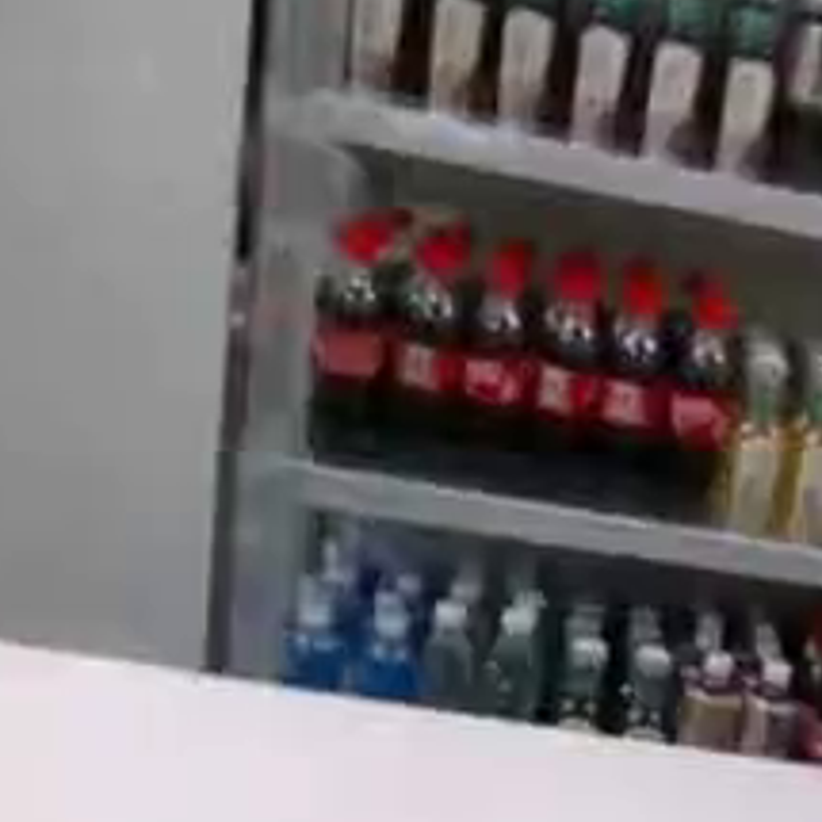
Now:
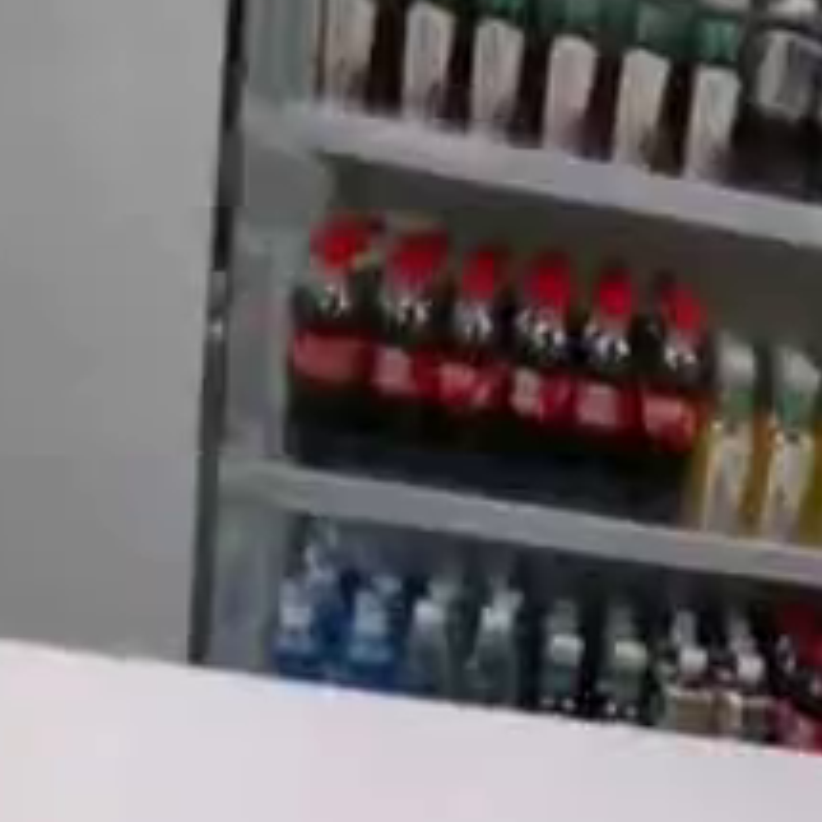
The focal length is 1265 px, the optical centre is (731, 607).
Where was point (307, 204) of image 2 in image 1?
[333, 196]
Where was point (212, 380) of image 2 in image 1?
[233, 374]
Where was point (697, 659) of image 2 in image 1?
[723, 664]
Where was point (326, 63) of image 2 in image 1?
[353, 53]
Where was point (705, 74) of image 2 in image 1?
[739, 67]
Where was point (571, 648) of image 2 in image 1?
[594, 651]
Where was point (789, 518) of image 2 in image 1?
[820, 521]
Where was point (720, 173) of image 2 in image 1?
[754, 169]
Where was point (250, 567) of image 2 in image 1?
[269, 565]
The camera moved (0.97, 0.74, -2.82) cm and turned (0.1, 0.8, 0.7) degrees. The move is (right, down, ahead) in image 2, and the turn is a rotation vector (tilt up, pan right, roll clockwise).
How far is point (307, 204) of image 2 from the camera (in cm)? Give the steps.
Same point in image 1: (333, 196)
Lens distortion: small
Without the rotation = (333, 196) rotated by (-0.1, -0.8, -0.7) degrees = (309, 202)
Shift in x = 309 - 307 = 2 px, too small to triangulate
Depth ≈ 136.3 cm
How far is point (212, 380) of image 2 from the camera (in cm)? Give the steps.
Same point in image 1: (233, 374)
Lens distortion: small
Without the rotation = (233, 374) rotated by (-0.1, -0.8, -0.7) degrees = (210, 381)
Shift in x = 210 - 212 = -2 px, too small to triangulate
Depth ≈ 116.9 cm
